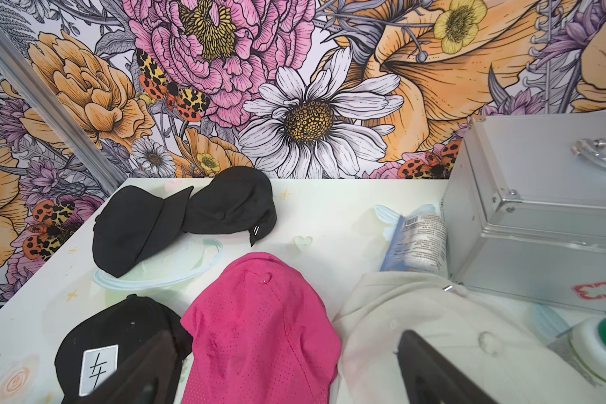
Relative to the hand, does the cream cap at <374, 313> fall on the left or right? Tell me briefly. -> Right for the cream cap at <374, 313>.
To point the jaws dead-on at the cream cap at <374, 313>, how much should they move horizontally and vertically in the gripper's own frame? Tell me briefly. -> You'd move 8.9 centimetres to the right and 11.1 centimetres down.
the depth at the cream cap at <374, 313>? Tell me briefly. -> Close to 24.0 centimetres.
